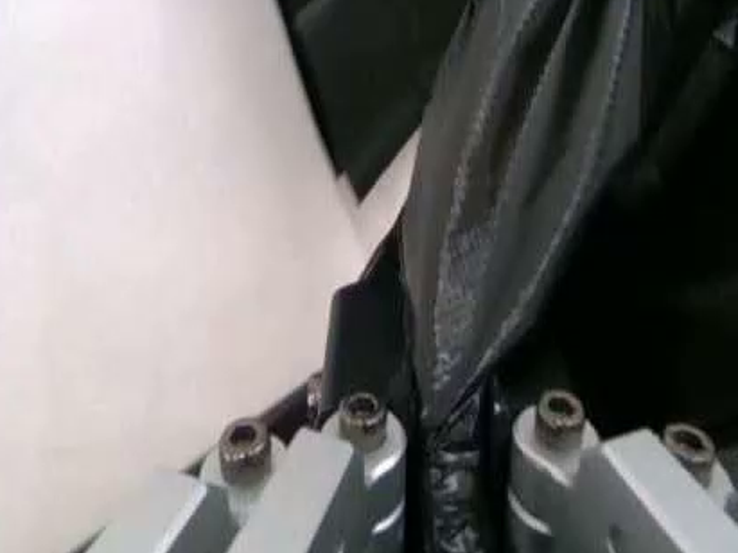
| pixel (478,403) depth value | 0.10 m |
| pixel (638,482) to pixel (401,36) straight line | 0.37 m |
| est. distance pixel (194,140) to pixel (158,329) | 0.12 m |
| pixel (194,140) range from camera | 0.41 m |
